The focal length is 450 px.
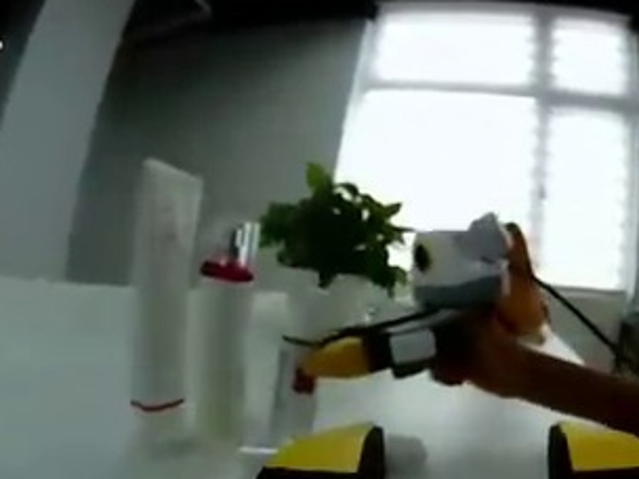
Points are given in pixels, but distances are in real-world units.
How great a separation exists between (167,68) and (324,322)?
3066 mm

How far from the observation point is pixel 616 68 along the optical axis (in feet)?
6.795

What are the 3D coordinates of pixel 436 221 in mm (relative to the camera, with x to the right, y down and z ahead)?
(642, -98, 2406)

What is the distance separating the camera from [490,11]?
7.976ft

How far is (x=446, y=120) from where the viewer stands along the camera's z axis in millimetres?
2453

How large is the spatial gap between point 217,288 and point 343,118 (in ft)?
7.847

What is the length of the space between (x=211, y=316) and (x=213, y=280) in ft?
0.089

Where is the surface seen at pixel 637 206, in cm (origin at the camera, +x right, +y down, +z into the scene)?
(167.8, -16.9, 194.0)

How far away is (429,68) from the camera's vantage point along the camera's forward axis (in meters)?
2.532

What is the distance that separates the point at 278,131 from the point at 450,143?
1074mm

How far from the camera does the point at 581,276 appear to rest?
205.5cm

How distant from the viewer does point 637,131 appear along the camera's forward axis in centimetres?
197.2

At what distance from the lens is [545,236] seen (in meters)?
2.160

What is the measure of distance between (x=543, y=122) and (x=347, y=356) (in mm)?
2403

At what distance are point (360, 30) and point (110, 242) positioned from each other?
239.2cm

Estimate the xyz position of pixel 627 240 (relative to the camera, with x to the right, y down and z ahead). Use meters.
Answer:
(1.615, 0.018, 1.964)

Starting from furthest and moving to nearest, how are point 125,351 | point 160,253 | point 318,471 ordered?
point 125,351, point 160,253, point 318,471

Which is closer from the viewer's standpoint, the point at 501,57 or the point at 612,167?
the point at 612,167

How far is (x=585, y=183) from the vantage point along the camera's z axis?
209.7 cm

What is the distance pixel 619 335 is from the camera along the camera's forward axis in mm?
1912

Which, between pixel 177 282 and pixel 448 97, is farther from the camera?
pixel 448 97

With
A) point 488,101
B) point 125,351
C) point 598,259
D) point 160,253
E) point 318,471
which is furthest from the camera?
point 488,101

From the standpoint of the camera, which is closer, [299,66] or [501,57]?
[501,57]
